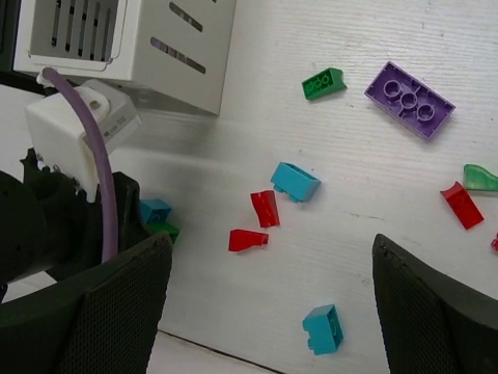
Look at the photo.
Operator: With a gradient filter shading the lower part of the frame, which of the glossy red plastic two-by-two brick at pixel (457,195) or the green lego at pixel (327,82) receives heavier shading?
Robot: the glossy red plastic two-by-two brick
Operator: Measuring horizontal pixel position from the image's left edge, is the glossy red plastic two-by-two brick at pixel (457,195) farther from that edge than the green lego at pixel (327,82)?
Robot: yes
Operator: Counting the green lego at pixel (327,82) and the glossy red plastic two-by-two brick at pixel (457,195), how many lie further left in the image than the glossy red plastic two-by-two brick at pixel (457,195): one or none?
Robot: one
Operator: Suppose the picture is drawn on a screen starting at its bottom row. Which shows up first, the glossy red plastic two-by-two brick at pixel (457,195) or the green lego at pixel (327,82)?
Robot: the glossy red plastic two-by-two brick
